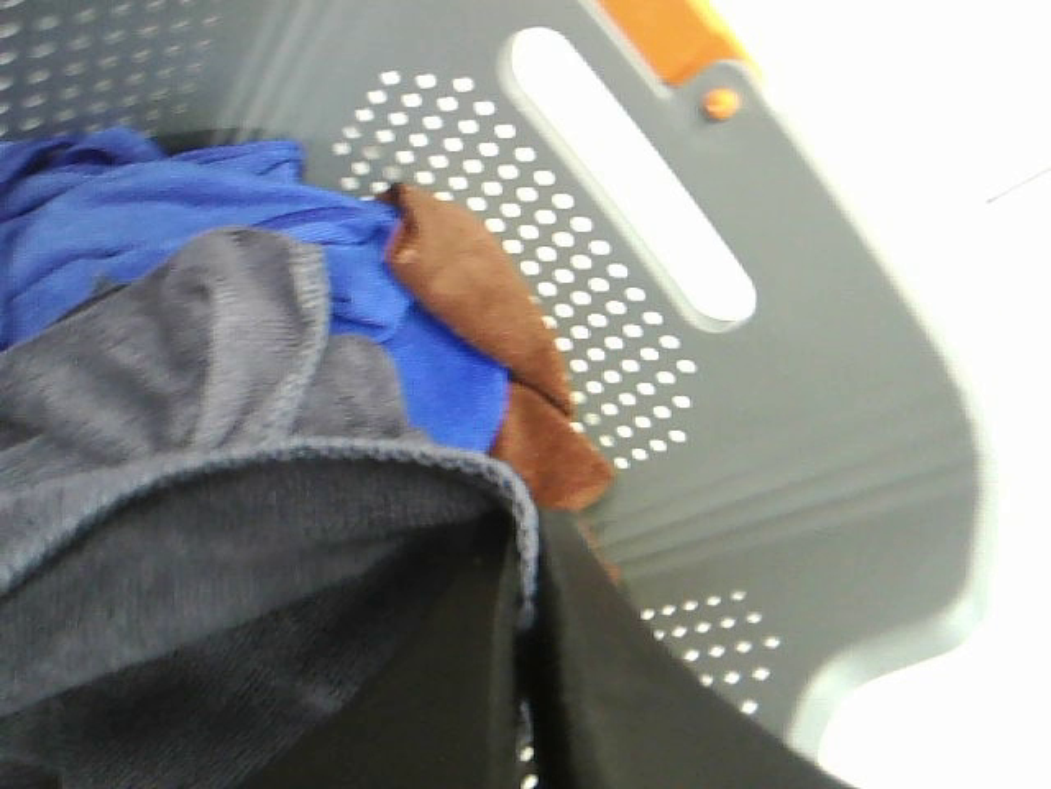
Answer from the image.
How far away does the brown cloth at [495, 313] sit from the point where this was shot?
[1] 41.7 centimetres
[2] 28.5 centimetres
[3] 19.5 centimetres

2

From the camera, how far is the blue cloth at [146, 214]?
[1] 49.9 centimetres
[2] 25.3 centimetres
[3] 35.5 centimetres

2

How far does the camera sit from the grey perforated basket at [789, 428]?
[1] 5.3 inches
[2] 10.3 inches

2

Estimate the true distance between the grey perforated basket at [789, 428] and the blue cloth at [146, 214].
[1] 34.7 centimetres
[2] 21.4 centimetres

2

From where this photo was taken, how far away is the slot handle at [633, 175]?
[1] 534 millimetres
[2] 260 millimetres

2

